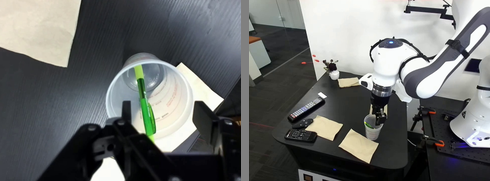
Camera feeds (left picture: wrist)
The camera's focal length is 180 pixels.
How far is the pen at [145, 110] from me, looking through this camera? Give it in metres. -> 0.225 m.
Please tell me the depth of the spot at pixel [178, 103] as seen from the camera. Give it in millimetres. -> Its depth is about 230 mm.
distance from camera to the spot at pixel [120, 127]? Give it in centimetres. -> Approximately 11.8 cm.
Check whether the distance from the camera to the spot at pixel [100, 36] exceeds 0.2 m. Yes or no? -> yes
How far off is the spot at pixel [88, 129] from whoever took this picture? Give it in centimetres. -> Somewhere near 11.4 cm.
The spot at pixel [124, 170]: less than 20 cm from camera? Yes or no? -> yes
